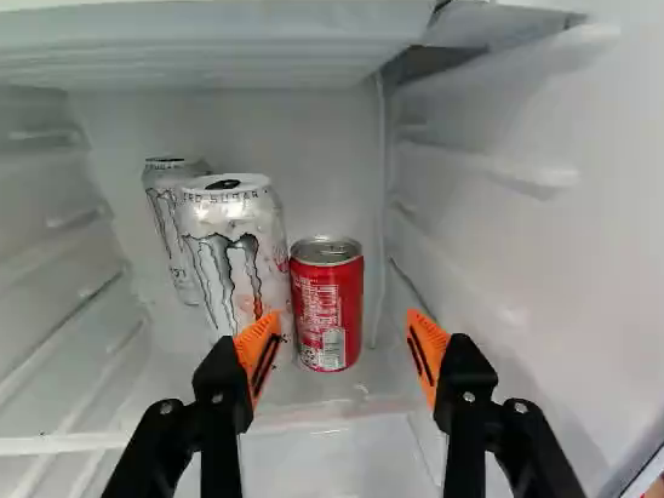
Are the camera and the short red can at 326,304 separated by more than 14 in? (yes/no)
no
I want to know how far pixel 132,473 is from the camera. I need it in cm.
Looks like 8.9 cm.
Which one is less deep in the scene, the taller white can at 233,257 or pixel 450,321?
The taller white can at 233,257 is nearer.
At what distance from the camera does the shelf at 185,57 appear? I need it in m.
0.193 m from the camera.
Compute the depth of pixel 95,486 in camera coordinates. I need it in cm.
It's 29.5 cm away.
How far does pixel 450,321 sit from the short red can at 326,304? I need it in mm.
Around 124 mm.
